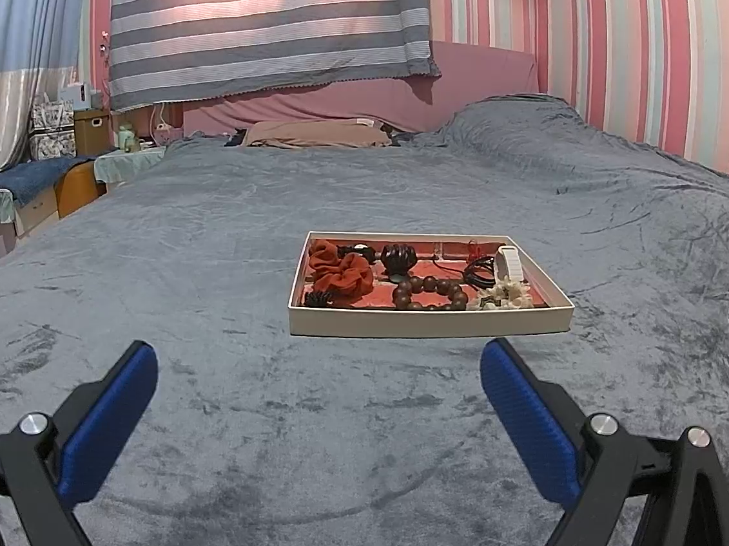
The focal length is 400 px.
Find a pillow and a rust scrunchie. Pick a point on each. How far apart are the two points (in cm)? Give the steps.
Pillow: at (316, 134), depth ≈ 181.8 cm
Rust scrunchie: at (340, 276), depth ≈ 49.2 cm
Offset in the image plane ≈ 48.3 cm
Depth offset = 181.8 - 49.2 = 132.6 cm
Straight-line distance = √(offset in the image plane² + depth offset²) = √(48.3² + 132.6²) = 141.1 cm
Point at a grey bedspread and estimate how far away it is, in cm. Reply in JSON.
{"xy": [252, 447], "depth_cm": 26.5}
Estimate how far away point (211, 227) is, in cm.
74.2
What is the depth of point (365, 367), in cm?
35.9
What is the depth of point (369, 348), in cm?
38.6
